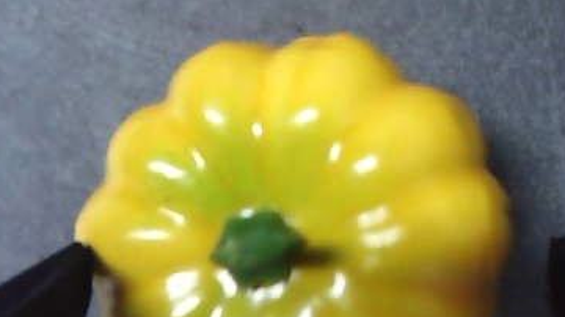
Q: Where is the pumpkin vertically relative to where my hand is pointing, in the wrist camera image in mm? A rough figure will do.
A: 15mm up
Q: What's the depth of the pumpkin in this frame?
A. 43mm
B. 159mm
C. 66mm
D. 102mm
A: D. 102mm
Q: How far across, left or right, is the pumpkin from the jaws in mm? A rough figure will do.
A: 4mm left
